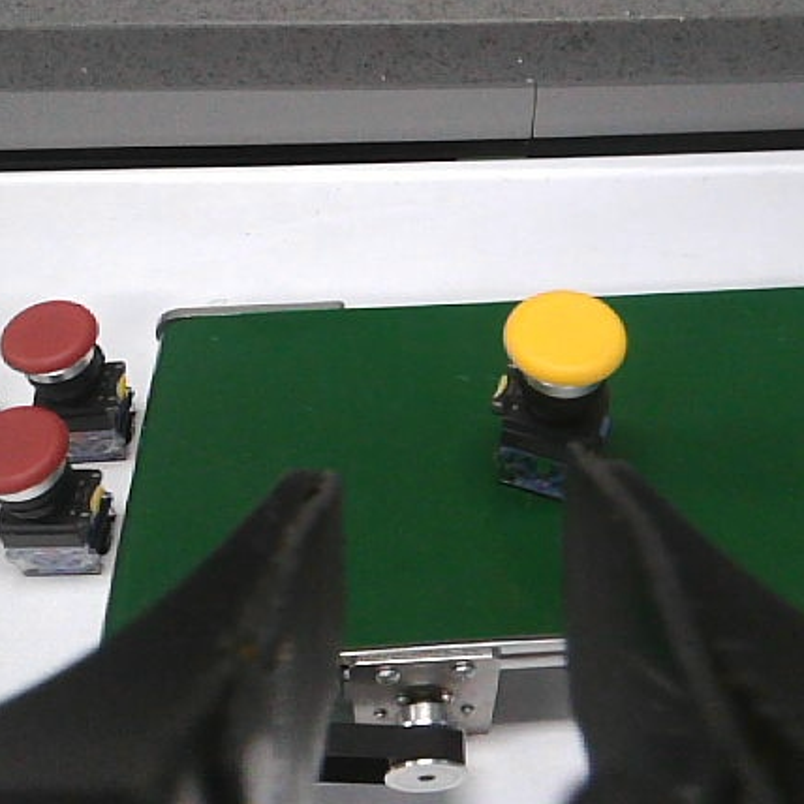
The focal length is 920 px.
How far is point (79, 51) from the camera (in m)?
0.505
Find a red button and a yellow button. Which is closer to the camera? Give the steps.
Red button: at (47, 339), depth ≈ 37.2 cm
Yellow button: at (566, 339), depth ≈ 29.6 cm
Compare the depths: 29.6 < 37.2
Closer to the camera: yellow button
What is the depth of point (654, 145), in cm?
57.7
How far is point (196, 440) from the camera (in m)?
0.347
